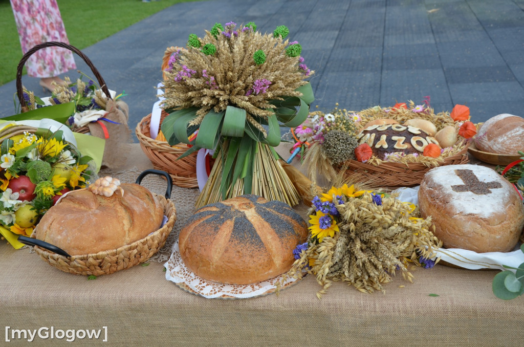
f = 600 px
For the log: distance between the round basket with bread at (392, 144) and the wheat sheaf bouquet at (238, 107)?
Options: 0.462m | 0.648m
0.462m
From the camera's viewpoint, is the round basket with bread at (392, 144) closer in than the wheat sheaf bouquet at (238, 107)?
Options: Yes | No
No
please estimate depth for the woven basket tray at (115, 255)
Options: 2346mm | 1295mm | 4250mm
1295mm
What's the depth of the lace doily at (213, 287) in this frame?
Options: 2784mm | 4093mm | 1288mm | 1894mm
1288mm
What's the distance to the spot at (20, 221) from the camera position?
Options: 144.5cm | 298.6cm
144.5cm
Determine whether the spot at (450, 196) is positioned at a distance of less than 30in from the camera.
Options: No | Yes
No
